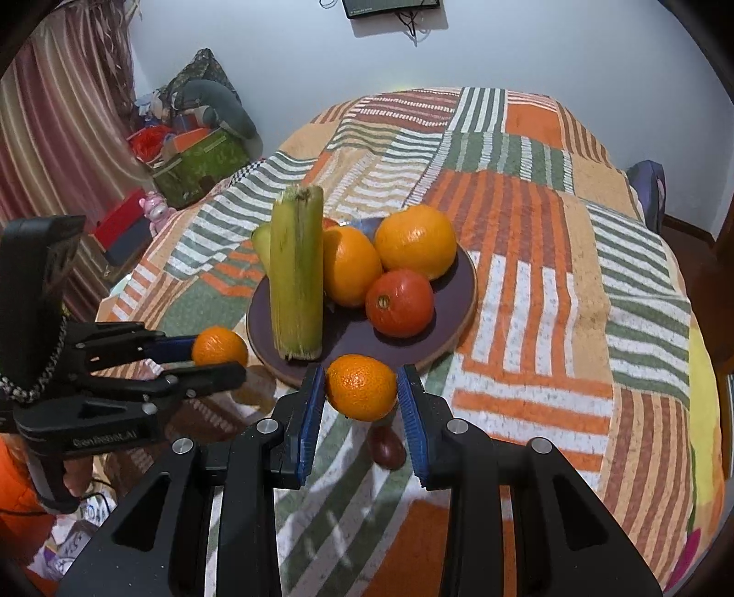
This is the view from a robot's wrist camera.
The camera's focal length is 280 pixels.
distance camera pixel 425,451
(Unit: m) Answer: Roughly 0.071 meters.
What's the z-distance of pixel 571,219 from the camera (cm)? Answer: Looks like 23.4 centimeters.
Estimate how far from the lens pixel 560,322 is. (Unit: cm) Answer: Looks like 17.4 centimeters.
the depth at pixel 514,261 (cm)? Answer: Close to 21.7 centimeters.
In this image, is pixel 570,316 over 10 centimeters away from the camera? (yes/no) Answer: Yes
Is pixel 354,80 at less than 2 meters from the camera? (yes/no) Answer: Yes
